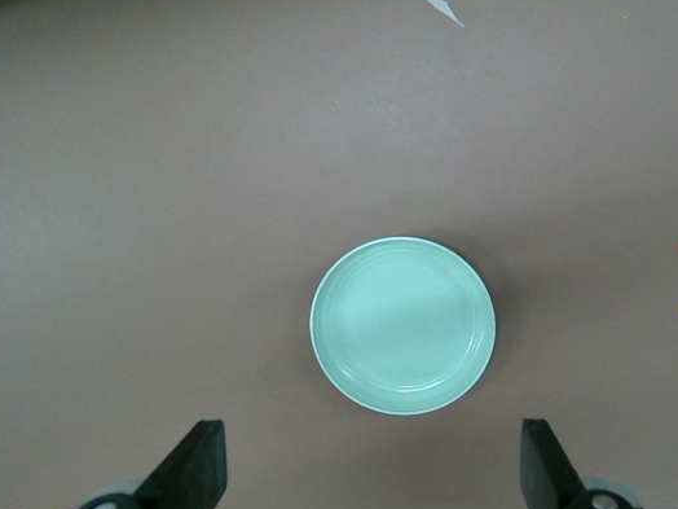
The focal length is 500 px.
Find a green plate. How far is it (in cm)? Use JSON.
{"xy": [400, 312], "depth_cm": 55.2}
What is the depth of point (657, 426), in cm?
56.3
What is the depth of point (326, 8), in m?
0.512
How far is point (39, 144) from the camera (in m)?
0.548
